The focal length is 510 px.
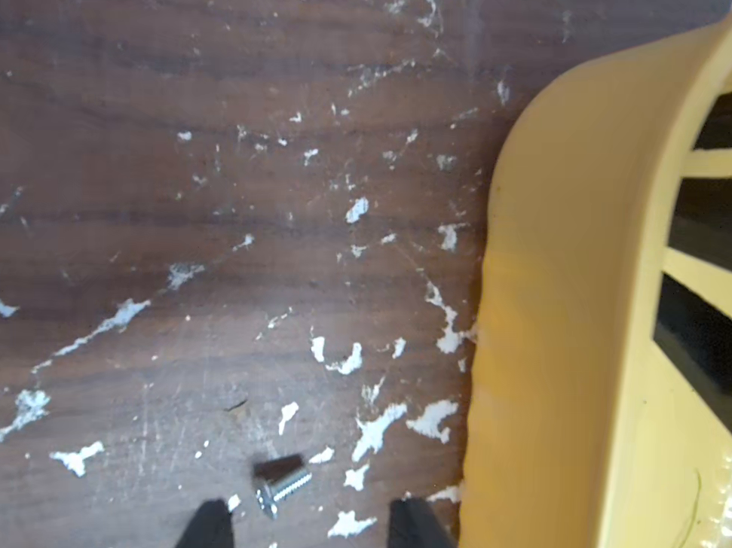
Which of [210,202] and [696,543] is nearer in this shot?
[210,202]

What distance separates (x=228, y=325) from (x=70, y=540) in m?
0.068

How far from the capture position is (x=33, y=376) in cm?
11.8

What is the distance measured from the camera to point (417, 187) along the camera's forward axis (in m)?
0.150

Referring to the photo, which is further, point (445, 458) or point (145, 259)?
point (445, 458)

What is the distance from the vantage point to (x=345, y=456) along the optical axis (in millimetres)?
161

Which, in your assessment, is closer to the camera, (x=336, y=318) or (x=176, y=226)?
(x=176, y=226)

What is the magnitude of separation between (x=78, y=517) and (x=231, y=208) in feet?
0.288

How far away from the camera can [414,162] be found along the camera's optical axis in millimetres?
148

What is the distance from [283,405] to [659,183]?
10.5 cm

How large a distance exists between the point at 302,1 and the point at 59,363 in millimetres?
106

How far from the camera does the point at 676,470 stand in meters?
0.222

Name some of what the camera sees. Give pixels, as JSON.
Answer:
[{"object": "yellow box", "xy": [562, 277]}]

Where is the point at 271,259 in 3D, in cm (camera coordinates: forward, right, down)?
(13.7, -2.6, -0.4)

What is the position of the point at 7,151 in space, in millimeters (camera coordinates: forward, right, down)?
(105, -82, -26)

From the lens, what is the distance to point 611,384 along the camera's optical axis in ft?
0.352

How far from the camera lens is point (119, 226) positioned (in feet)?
0.390

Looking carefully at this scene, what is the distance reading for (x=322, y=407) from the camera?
15.4 centimetres
